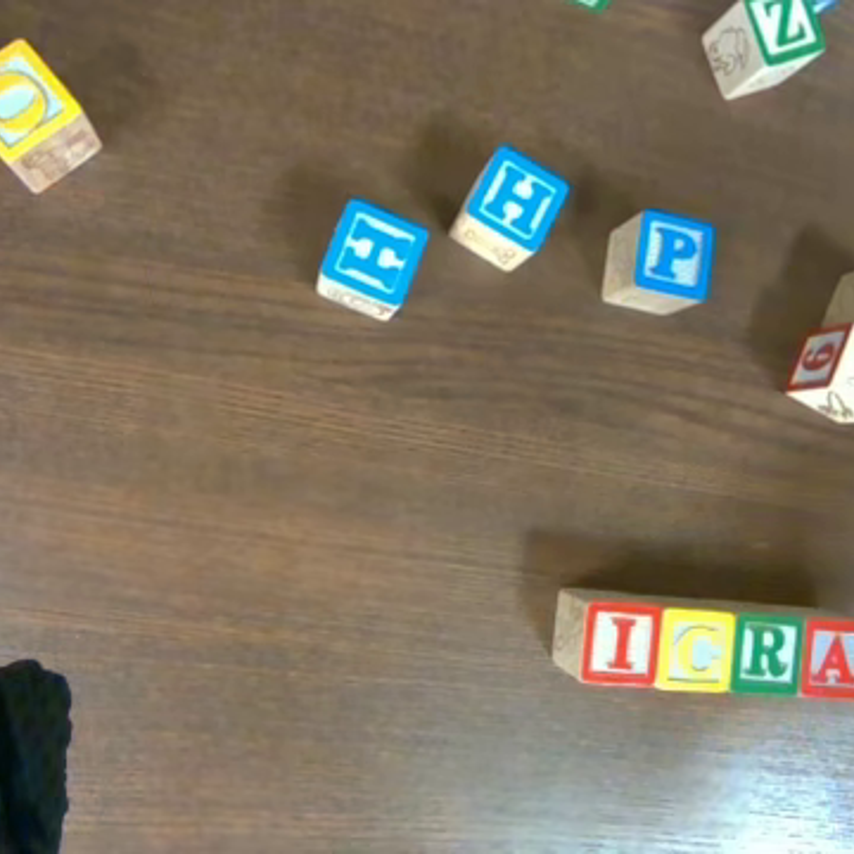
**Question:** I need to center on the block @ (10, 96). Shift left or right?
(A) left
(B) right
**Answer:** A

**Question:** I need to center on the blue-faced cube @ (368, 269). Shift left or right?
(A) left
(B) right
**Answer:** A

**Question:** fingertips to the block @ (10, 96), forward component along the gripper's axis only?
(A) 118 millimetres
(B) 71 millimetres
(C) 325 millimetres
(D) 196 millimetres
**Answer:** D

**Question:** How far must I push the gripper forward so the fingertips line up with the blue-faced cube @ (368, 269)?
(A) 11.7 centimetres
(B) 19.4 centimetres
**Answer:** B

